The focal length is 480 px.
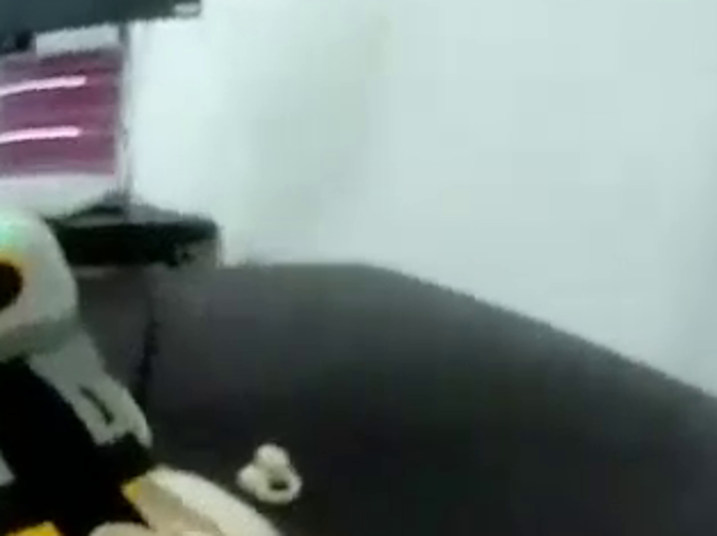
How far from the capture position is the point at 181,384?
12.34 inches

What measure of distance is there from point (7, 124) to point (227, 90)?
71.9 centimetres

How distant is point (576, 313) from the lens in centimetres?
62.2

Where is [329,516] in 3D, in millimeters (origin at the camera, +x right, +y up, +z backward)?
(-8, -113, -201)

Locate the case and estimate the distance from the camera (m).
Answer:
(197, 518), 0.120 m

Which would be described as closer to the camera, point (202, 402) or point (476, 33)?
point (202, 402)

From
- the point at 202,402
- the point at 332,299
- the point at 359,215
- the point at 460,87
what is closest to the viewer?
the point at 202,402

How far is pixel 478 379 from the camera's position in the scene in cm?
40.4

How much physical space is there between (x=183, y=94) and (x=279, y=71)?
54.9 centimetres

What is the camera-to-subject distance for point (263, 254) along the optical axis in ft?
3.940

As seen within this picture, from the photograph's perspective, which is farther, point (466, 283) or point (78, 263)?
point (78, 263)

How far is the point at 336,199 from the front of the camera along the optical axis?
3.219 feet

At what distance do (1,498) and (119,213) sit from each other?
54.80 inches

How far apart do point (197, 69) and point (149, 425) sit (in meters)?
1.369

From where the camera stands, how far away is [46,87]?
61.2 centimetres

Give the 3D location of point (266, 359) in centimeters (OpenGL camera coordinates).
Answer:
(-7.4, -7.4, -38.2)

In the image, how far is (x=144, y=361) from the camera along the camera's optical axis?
341 mm

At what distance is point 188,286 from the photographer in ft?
1.943
